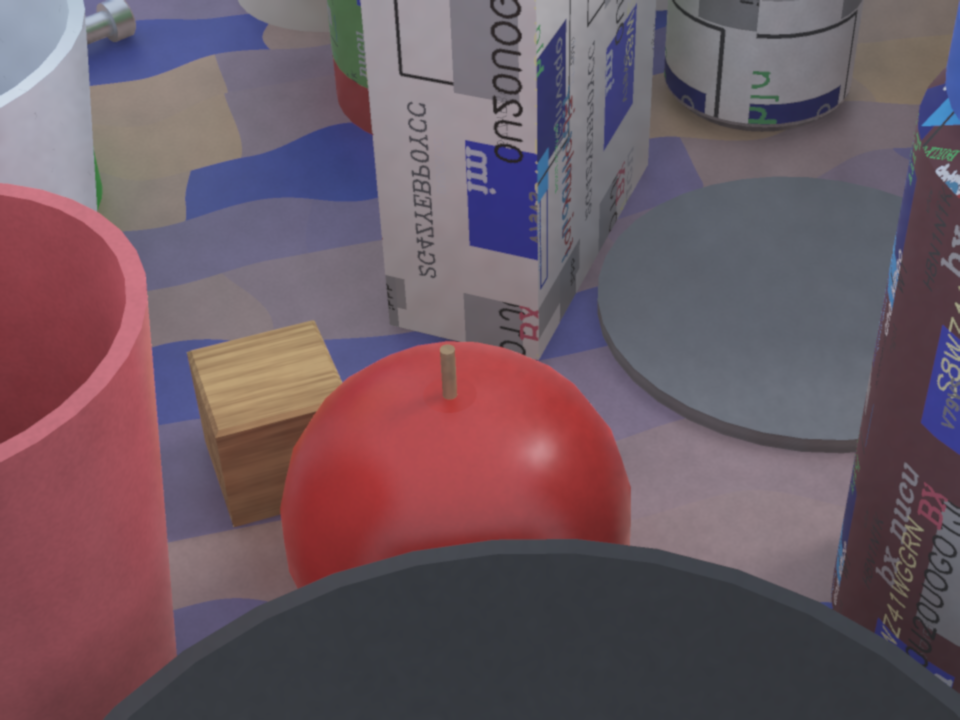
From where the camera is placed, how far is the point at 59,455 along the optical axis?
20.0cm

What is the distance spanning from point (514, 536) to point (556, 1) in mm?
116

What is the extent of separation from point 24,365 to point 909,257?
0.145 metres

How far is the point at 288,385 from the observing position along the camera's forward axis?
1.012 ft

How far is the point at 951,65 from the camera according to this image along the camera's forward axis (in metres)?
0.214

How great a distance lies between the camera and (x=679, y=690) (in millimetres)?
241

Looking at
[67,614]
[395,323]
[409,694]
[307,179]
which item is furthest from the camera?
[307,179]

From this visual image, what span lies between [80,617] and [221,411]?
85 mm

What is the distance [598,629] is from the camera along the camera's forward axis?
0.241 metres

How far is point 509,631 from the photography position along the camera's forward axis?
0.242 m

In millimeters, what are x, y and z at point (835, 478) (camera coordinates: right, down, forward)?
(75, 25, 323)

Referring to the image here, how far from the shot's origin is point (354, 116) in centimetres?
43.1

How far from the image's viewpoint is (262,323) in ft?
1.206

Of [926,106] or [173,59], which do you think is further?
[173,59]

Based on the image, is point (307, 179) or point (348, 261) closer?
point (348, 261)

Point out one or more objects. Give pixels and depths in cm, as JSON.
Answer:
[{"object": "coaster", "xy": [755, 306], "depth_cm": 36.0}]

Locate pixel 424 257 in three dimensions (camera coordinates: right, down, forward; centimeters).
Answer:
(-1.3, -2.3, 34.6)

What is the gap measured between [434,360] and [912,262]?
8.5cm
